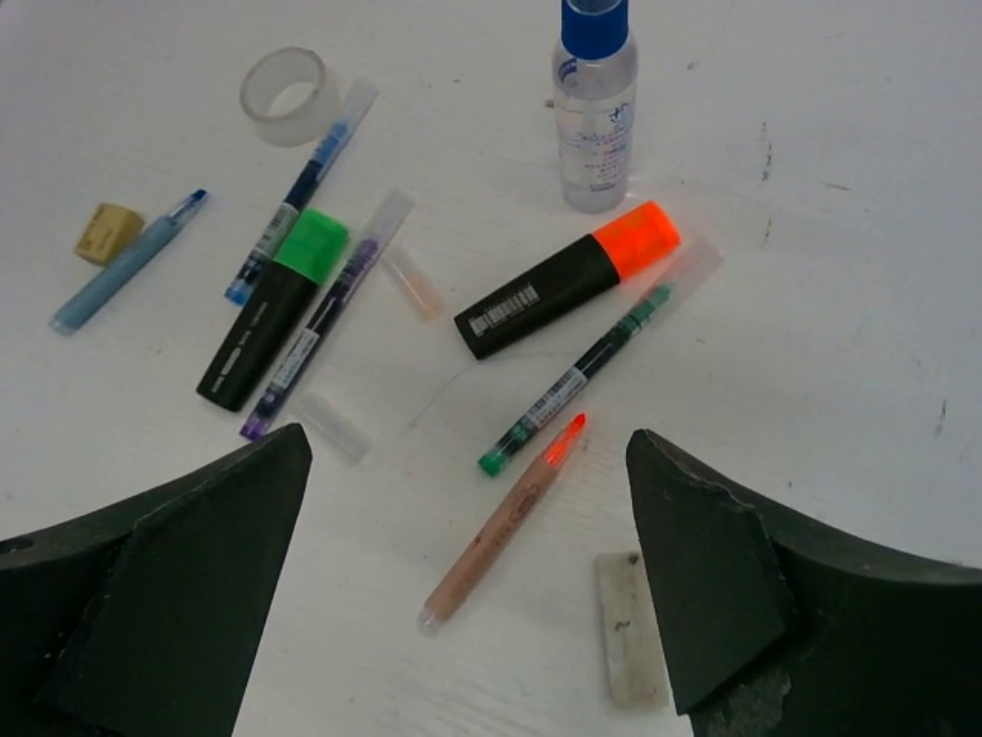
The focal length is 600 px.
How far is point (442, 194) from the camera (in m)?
0.305
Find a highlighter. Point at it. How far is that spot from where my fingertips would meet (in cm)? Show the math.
Where the fingertips would meet: pixel (466, 444), depth: about 14.9 cm
Highlighter: pixel (629, 244), depth: about 26.4 cm
Forward = object depth - fingertip depth = 26.4 - 14.9 = 11.5 cm
Right of the fingertips: about 6.7 cm
Down from the fingertips: about -7.5 cm
Distance = sqrt(forward^2 + right^2 + down^2) = sqrt(11.5^2 + 6.7^2 + (-7.5)^2) = 15.3 cm
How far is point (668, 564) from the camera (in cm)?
11.9
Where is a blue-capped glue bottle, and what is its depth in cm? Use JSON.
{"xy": [594, 57], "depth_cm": 20.5}
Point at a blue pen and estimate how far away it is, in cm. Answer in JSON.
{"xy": [362, 92], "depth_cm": 33.3}
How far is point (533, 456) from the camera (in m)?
0.258
